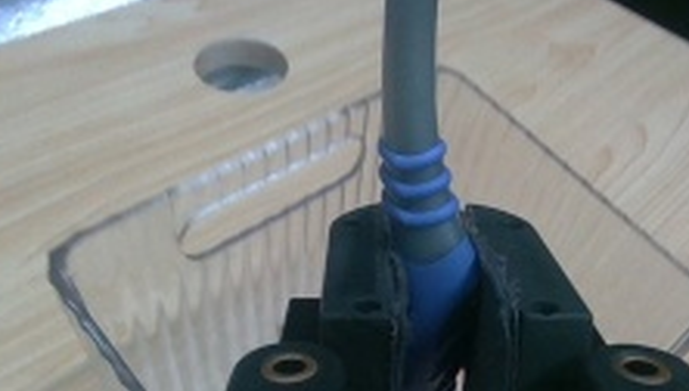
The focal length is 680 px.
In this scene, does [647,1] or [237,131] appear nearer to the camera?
[237,131]

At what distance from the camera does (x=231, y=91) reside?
356 mm

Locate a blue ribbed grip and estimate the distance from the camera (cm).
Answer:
(420, 187), 9.0 cm

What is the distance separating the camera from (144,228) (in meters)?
0.136

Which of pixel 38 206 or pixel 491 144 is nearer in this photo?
pixel 491 144

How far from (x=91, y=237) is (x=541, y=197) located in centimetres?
10.5

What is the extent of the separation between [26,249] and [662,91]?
348 mm

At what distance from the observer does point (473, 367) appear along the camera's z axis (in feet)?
0.297

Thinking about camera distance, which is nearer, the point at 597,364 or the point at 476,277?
the point at 597,364

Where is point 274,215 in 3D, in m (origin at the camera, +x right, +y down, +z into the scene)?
(-0.017, 0.005, 0.166)

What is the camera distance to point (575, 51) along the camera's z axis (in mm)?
417

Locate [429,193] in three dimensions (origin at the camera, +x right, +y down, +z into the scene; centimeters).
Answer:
(1.1, 0.0, 9.0)

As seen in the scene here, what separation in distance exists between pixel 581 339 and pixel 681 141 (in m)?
0.331

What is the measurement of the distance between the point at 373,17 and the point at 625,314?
298 millimetres

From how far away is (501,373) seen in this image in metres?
0.078

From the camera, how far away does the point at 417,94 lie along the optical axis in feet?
0.286

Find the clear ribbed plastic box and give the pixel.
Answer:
[172,290]

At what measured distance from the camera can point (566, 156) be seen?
0.344 m

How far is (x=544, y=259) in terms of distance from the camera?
0.298 feet
